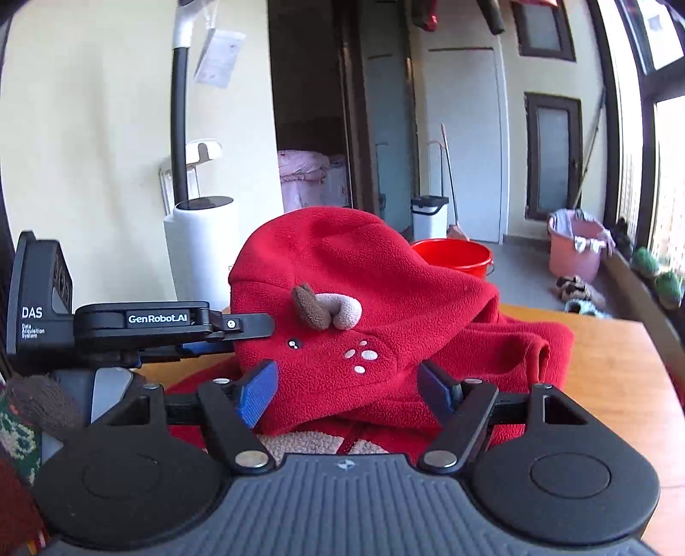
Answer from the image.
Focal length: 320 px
Operator: How far away from the viewer does pixel (x=579, y=159) sit (metres)?
Robot: Around 1.67 m
Operator: Q: distance between pixel (x=320, y=87) and pixel (x=579, y=159) (metres)?
Robot: Around 1.96 m
Operator: Say which is nearer to the lens: pixel (x=185, y=82) or pixel (x=320, y=87).
Robot: Pixel (x=185, y=82)
